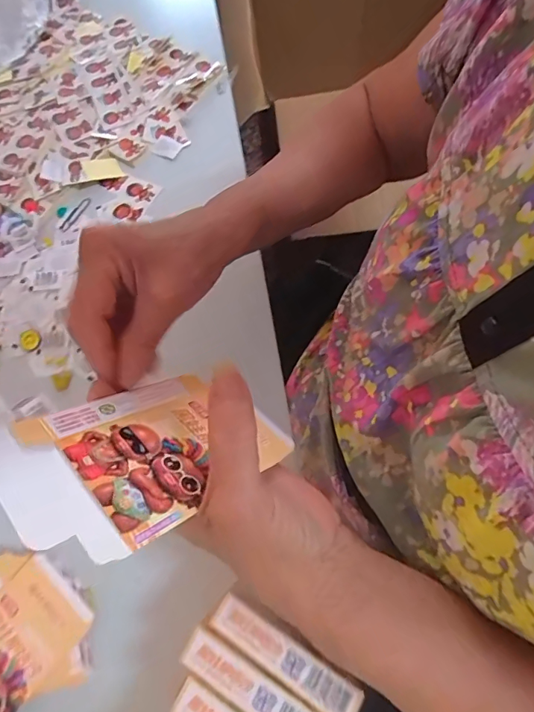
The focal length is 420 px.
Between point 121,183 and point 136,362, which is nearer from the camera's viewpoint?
point 136,362

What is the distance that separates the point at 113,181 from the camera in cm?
45.5

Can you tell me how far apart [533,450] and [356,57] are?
0.90 metres

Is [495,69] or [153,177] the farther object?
[153,177]

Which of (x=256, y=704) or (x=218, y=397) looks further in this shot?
(x=256, y=704)

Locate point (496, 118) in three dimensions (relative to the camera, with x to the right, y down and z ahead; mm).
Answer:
(103, -108, 196)

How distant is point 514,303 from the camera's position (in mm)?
177

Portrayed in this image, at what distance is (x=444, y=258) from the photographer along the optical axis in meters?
0.22

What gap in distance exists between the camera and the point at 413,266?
0.23 meters

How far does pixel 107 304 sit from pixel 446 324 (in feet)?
0.58

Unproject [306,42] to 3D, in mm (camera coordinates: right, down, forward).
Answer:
(68, -558, 744)

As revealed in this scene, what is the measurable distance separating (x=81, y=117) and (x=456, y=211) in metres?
0.46

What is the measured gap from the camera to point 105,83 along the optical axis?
0.49 m

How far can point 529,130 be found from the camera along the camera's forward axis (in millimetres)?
177

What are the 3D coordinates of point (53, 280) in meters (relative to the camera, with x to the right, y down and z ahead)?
(-0.214, -0.076, 0.406)

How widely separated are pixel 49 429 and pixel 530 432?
20.6cm

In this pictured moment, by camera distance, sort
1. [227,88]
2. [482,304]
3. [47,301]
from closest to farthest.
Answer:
[482,304]
[47,301]
[227,88]

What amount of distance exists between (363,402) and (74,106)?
480mm

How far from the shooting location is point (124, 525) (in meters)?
0.17

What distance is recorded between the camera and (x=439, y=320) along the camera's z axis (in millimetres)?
226

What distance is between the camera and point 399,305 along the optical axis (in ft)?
0.84

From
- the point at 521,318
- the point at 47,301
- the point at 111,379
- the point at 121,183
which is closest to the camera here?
the point at 521,318

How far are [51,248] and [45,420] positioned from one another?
0.29 m
